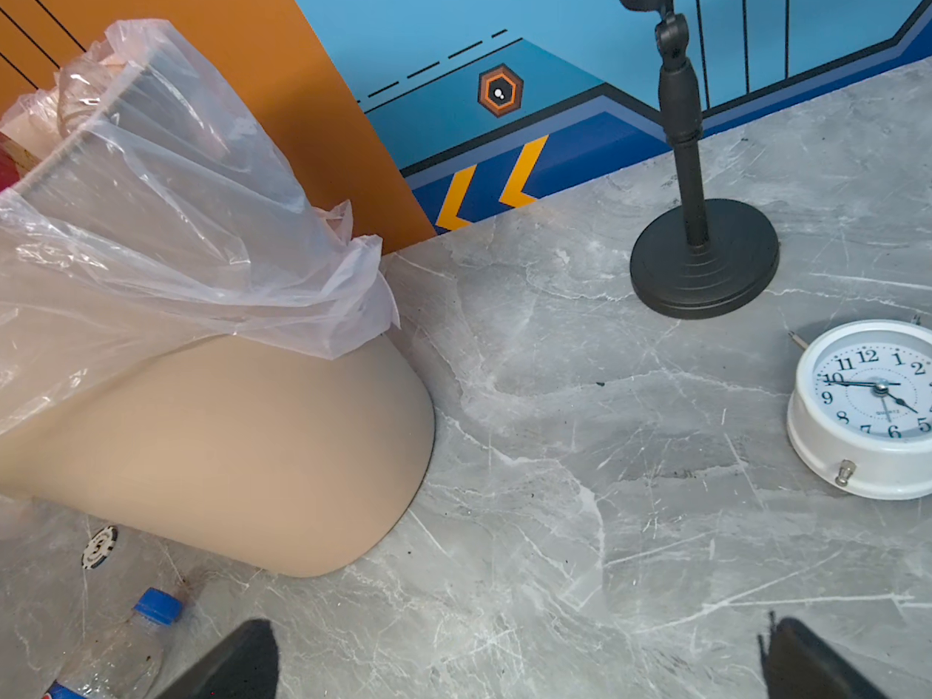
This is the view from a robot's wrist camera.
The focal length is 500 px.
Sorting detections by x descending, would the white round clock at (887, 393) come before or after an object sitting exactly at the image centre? before
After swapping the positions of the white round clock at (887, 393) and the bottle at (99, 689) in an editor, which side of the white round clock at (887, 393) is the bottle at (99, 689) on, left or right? right
